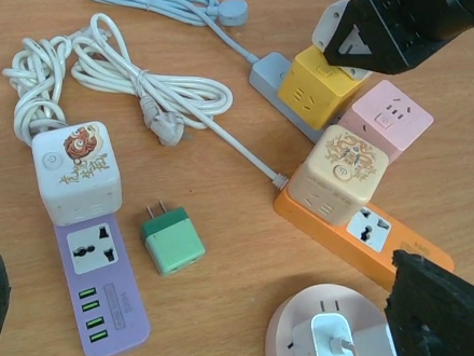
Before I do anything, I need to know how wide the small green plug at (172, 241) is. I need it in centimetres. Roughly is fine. 4 centimetres
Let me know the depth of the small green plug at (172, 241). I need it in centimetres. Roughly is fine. 35 centimetres
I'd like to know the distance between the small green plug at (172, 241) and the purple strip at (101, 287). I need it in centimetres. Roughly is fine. 7 centimetres
